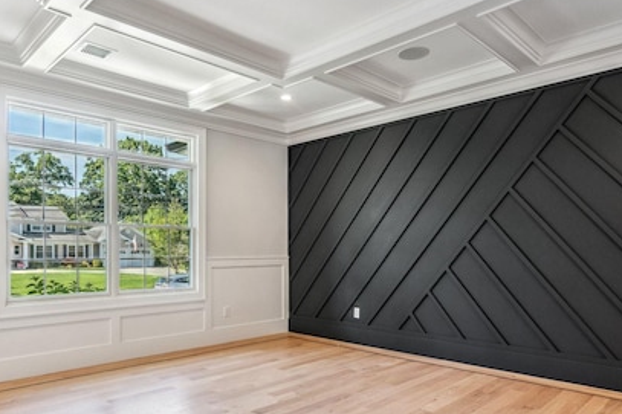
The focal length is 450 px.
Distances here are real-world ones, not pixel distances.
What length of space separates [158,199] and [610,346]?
172 inches

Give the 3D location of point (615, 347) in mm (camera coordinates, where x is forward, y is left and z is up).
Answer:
(3306, -2319, -1079)

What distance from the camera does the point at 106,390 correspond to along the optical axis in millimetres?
3378

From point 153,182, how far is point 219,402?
262 cm

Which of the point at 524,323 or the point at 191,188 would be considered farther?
the point at 191,188

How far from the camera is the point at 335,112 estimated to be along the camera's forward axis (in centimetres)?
515

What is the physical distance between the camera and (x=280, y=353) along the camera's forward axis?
461 centimetres

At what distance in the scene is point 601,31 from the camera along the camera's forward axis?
3390 millimetres

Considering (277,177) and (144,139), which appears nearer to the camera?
(144,139)

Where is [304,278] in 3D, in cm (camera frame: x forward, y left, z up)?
(568, 8, -94)

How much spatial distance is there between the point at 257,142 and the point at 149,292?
7.44 ft

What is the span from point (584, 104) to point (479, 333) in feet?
6.95

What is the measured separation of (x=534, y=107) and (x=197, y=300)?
3.82 meters

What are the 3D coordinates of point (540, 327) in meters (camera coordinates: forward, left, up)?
(3.69, -1.94, -1.03)

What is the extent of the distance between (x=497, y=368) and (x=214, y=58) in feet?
11.6

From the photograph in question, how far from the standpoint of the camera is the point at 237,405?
9.83 feet

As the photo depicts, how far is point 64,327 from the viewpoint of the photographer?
3.94 m

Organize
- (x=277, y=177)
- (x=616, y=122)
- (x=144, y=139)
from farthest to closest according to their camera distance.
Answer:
1. (x=277, y=177)
2. (x=144, y=139)
3. (x=616, y=122)

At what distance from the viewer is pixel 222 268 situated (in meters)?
5.19

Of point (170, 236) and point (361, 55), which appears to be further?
point (170, 236)

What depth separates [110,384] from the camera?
354 cm

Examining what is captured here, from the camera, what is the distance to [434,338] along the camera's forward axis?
4323 mm

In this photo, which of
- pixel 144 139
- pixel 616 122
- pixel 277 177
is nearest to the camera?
pixel 616 122
